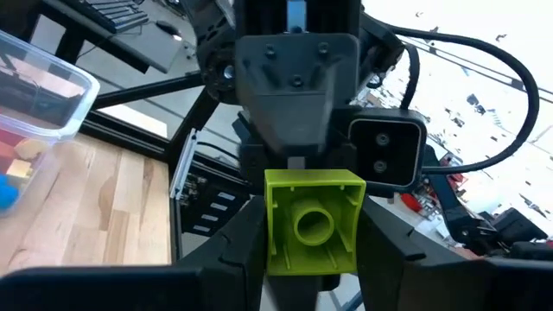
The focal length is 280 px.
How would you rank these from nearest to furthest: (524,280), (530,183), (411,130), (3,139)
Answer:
(524,280) → (411,130) → (3,139) → (530,183)

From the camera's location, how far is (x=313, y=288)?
0.405 ft

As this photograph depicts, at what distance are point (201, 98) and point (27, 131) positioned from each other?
300 millimetres

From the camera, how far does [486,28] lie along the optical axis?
342.0cm

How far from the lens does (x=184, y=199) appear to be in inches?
27.31

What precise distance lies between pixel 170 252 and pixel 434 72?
4644 millimetres

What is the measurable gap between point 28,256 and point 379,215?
0.41 metres

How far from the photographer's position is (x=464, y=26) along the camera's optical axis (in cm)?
359.9

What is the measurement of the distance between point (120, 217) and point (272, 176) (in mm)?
433

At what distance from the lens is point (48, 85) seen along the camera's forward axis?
0.45 m

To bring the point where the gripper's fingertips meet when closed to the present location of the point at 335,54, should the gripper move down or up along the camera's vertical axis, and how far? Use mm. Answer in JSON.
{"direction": "up", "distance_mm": 67}

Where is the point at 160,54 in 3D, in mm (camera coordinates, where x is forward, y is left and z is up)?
(1005, 429, 373)

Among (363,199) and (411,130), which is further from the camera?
(411,130)

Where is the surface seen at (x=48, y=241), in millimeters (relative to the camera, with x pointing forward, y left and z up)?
(347, 288, -104)

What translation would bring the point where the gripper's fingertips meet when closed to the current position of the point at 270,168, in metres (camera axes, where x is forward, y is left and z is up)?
(0.066, 0.015, 0.013)

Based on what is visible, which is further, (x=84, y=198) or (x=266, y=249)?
(x=84, y=198)

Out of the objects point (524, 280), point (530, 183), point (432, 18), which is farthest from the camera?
point (432, 18)

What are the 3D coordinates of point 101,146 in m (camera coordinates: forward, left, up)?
(0.538, 0.344, 0.023)

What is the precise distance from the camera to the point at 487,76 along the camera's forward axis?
11.883 ft

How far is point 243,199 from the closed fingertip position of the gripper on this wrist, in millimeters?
666

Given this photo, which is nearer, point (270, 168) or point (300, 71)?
point (300, 71)

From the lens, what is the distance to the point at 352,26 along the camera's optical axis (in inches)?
5.50

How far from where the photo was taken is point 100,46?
2.743 feet

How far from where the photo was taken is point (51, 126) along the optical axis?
18.74 inches

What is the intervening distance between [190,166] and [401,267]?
0.64 metres

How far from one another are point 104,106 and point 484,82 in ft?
14.52

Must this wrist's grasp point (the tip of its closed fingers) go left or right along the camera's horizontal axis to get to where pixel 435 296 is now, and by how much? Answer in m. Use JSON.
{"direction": "right", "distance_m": 0.019}
